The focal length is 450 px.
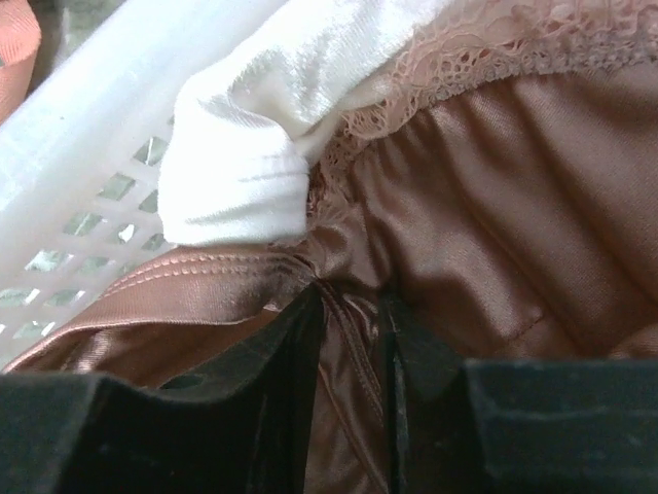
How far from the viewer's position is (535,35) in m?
0.123

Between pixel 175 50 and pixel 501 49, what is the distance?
0.301ft

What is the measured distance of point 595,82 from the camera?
118mm

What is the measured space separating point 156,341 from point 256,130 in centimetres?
6.7

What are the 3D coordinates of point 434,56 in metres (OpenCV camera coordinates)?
(0.031, -0.057, 0.130)

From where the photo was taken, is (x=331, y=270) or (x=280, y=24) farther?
(x=331, y=270)

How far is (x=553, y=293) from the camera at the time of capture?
0.121 meters

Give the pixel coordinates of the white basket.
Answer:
(46,216)

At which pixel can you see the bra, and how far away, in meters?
(560,206), 0.121 meters

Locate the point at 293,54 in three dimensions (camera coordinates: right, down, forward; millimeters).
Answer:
(-9, -49, 115)

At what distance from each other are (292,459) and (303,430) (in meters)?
0.014

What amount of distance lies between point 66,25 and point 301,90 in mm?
117

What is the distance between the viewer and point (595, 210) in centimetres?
11.6

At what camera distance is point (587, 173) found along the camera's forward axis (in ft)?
0.383

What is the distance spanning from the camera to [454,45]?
129 millimetres

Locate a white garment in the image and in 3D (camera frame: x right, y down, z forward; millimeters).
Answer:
(243, 154), at (-22, -24, 120)

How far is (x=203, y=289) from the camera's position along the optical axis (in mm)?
124

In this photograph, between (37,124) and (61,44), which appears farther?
(61,44)

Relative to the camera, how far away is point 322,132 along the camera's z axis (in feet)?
0.441

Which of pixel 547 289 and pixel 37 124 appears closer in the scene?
pixel 37 124
